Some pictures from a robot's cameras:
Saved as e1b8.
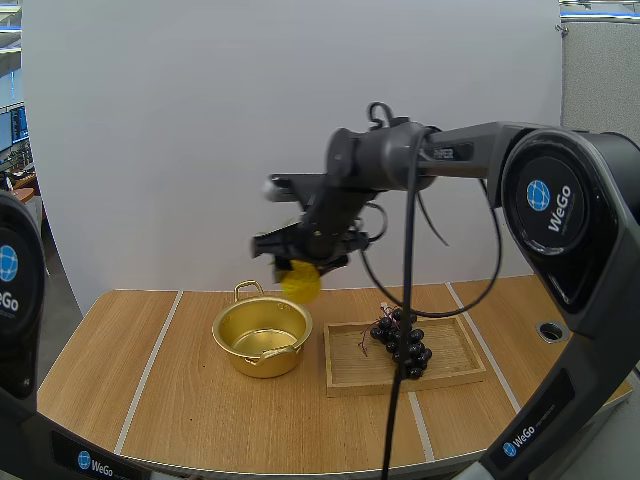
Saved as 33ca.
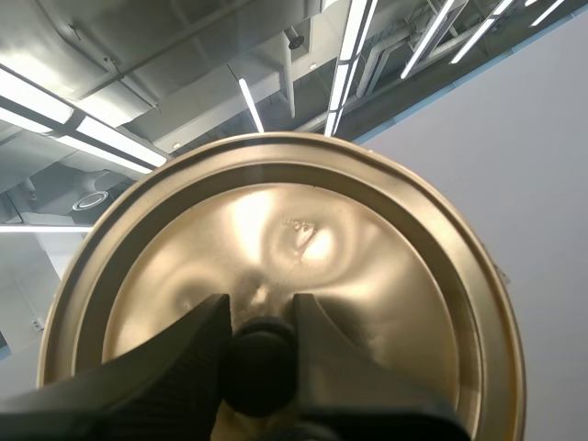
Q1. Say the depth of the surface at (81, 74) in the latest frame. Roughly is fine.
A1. 6 ft

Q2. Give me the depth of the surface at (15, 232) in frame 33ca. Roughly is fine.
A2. 10 ft

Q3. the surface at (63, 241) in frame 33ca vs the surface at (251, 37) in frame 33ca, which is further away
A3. The surface at (63, 241) in frame 33ca

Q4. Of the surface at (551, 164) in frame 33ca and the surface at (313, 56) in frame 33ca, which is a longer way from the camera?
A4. The surface at (313, 56) in frame 33ca

